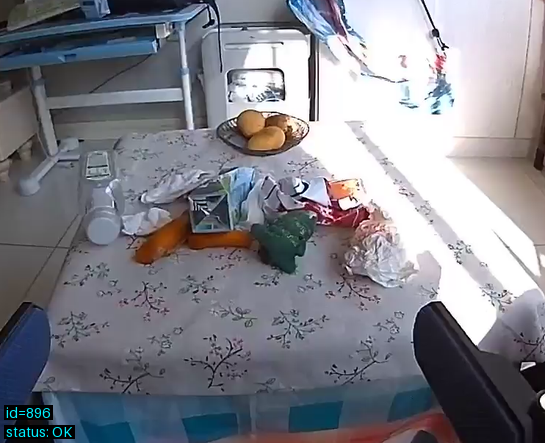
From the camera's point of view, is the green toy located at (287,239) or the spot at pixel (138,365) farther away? the green toy located at (287,239)
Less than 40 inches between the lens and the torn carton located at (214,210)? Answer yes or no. yes
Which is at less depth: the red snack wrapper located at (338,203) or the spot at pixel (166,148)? the red snack wrapper located at (338,203)
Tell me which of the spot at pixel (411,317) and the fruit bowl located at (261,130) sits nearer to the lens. the spot at pixel (411,317)
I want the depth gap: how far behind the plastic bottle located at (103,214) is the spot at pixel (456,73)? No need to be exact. 36 inches
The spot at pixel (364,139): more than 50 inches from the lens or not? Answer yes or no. no
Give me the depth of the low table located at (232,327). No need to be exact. 15 inches
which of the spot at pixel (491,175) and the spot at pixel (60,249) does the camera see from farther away the spot at pixel (491,175)
